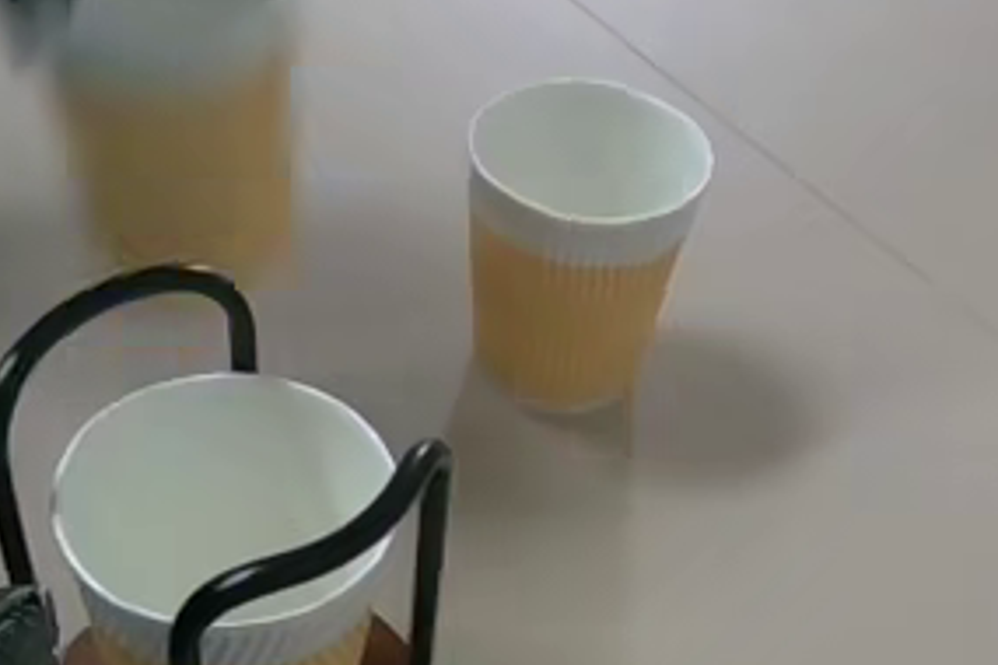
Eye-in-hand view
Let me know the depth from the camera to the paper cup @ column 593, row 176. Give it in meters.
Roughly 0.427m.
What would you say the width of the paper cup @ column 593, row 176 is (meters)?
Around 0.059m, I'd say.
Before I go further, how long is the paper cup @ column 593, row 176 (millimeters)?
around 100mm
